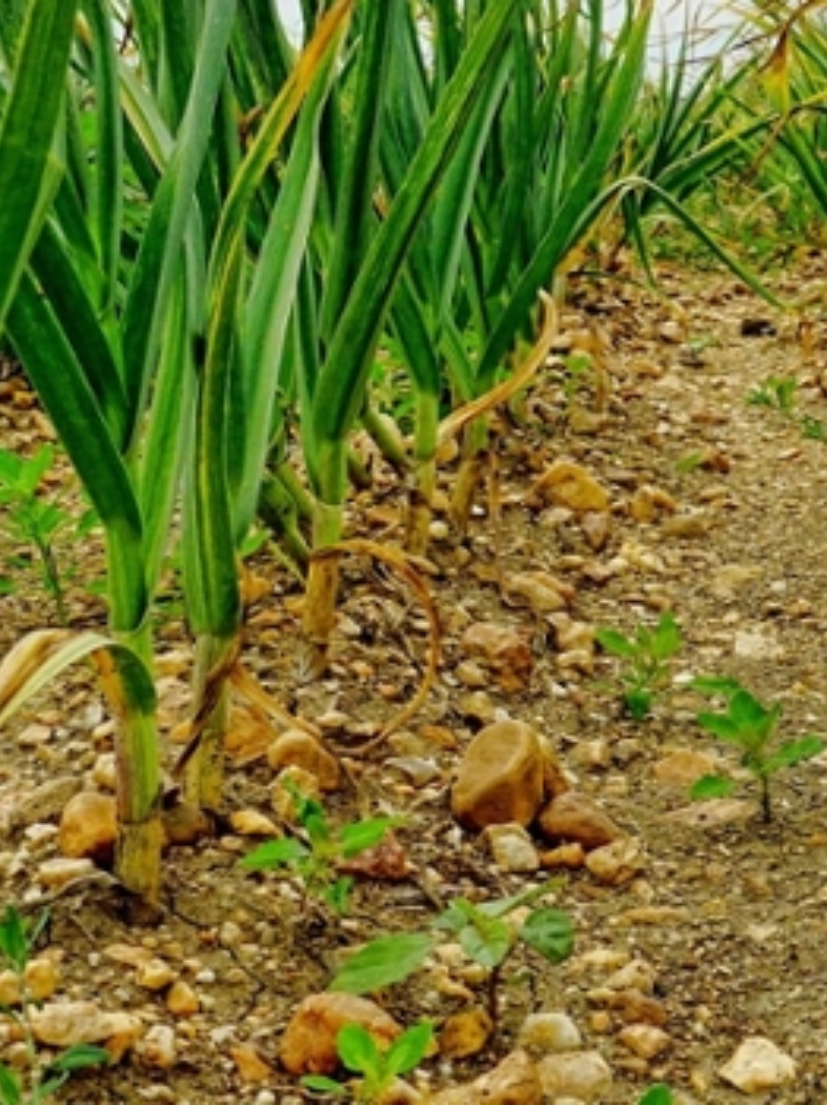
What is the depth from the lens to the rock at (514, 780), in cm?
149.2
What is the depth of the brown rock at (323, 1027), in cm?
113.6
